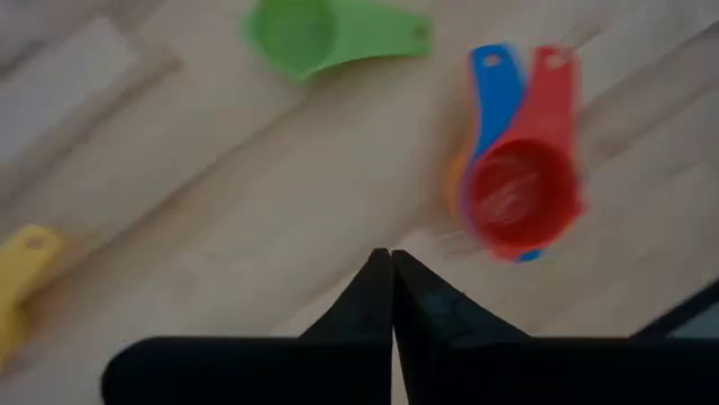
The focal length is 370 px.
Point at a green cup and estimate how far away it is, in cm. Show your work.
Location: (310, 34)
Opposite edges: (249, 41), (429, 41)
Size in pixels = 429 − 249 = 180 px
True size ≈ 13.1 cm
Depth = focal length × true size ÷ size in pixels = 370 × 13.1 ÷ 180 = 26.9 cm
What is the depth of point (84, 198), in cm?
28.5
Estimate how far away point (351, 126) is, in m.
0.29
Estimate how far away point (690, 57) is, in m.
0.29
